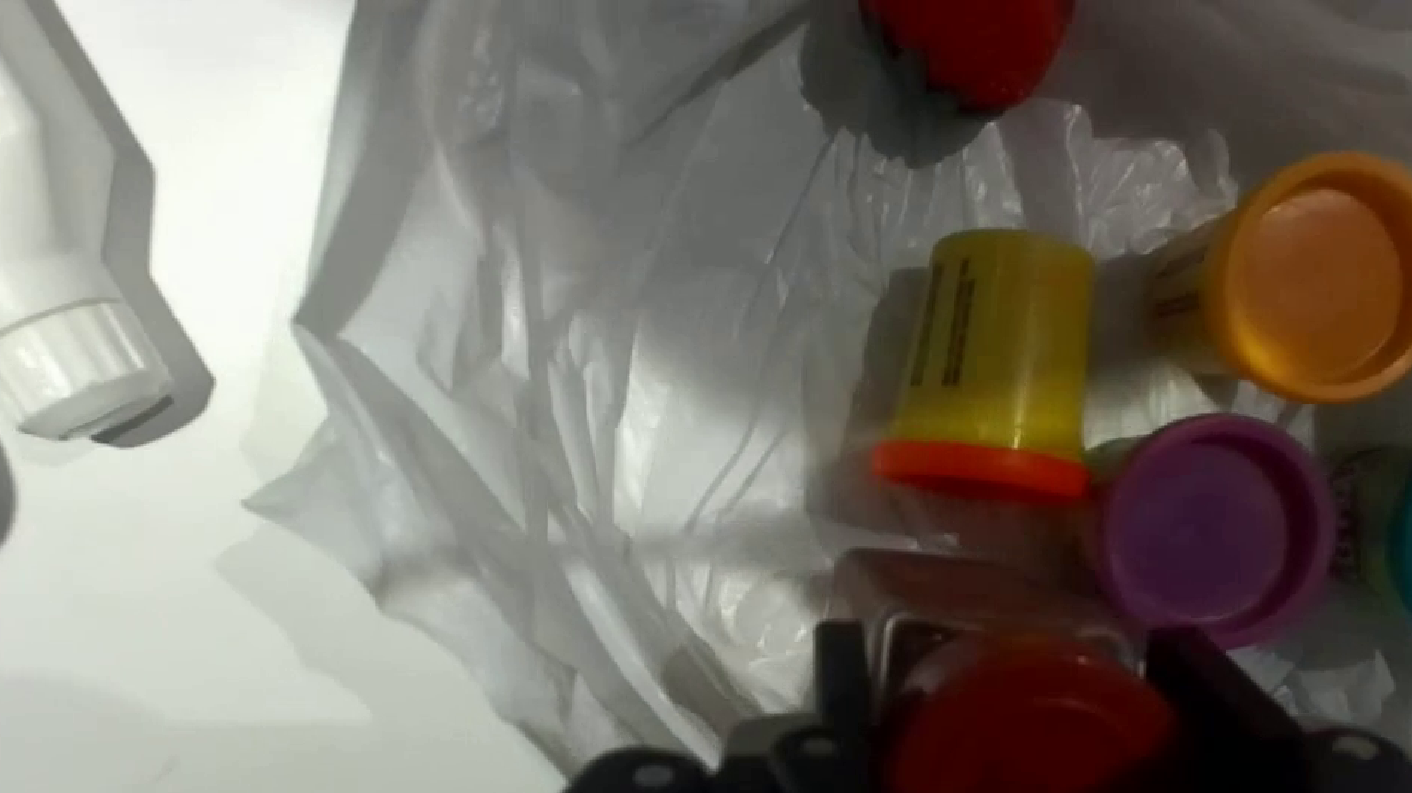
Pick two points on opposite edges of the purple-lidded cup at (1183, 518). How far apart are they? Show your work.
True size ≈ 5.1 cm
Opposite edges: (1100, 497), (1329, 555)
Size in the image = sqrt((1329 - 1100)^2 + (555 - 497)^2) = 236 px
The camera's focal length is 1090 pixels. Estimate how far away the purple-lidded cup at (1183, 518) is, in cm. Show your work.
Distance = focal length * true size / size in the image = 1090 * 5.1 / 236 = 23.6 cm
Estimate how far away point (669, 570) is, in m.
0.27
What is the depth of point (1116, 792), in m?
0.15
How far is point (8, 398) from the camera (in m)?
0.23
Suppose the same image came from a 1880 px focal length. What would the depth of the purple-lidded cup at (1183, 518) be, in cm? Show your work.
Distance = focal length * true size / size in the image = 1880 * 5.1 / 236 = 40.6 cm
